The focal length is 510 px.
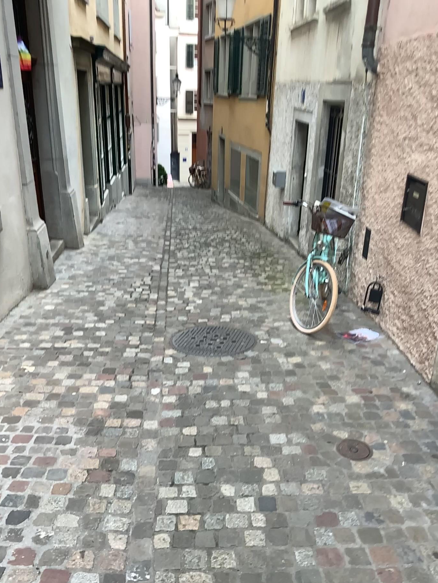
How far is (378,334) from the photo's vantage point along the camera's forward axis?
4235 mm

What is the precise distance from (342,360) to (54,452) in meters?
2.10

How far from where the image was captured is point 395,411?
10.1 ft

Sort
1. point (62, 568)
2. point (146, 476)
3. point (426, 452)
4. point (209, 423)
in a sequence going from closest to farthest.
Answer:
point (62, 568)
point (146, 476)
point (426, 452)
point (209, 423)

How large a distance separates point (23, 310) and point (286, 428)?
2725mm

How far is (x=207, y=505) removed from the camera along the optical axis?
2311 millimetres

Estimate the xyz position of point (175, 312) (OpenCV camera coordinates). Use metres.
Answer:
(-0.40, 0.19, 4.72)

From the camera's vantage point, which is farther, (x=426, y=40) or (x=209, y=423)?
(x=426, y=40)

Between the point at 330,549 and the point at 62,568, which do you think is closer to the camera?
the point at 62,568

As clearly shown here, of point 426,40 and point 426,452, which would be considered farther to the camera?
point 426,40

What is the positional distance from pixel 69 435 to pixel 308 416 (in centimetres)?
136

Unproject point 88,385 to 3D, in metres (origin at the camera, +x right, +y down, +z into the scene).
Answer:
(-0.84, 0.61, 3.35)

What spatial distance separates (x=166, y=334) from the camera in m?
4.27

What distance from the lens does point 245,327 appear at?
4.44m

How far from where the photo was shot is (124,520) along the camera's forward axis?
2.20m

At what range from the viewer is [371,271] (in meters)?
4.66

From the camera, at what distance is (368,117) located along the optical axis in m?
4.87

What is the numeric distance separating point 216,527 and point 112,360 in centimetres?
179

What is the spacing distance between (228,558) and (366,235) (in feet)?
11.4

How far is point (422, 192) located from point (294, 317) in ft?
4.87

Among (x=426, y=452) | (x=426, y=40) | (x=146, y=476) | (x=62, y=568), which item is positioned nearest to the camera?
(x=62, y=568)

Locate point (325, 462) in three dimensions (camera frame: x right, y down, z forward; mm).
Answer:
(542, 870, 2623)

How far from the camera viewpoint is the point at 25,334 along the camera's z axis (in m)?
4.11
